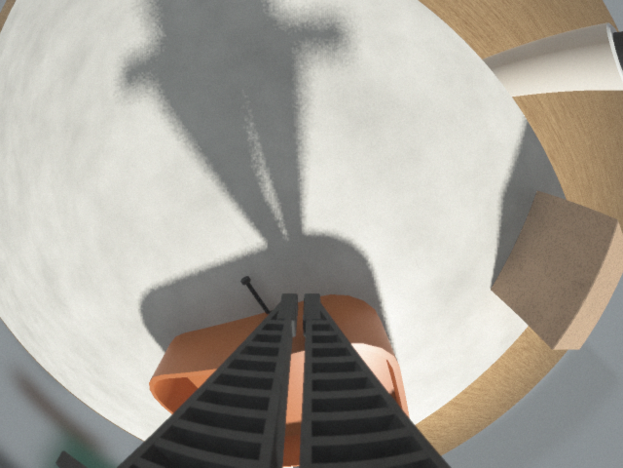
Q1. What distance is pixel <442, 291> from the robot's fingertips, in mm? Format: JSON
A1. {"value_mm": 98}

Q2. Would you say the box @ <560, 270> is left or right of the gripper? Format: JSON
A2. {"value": "right"}

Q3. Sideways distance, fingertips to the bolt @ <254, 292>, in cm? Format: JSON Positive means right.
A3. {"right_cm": -2.8}

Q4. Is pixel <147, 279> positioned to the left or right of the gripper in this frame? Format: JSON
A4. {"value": "left"}

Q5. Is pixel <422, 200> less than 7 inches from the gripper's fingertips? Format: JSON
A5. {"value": true}

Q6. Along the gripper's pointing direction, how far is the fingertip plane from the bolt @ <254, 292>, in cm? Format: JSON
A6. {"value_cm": 1.6}

